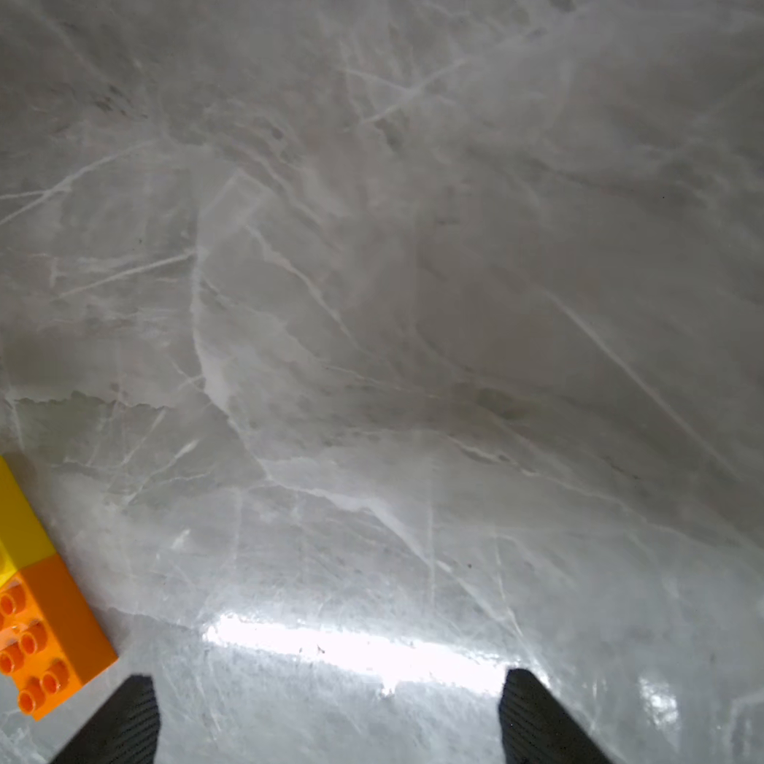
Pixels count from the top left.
Question: Relative to where the hand is now, is the orange brick left or right?
Answer: It's left for the orange brick.

Question: How far does the hand need to go straight ahead to be even with the orange brick?
Answer: 0.072 meters.

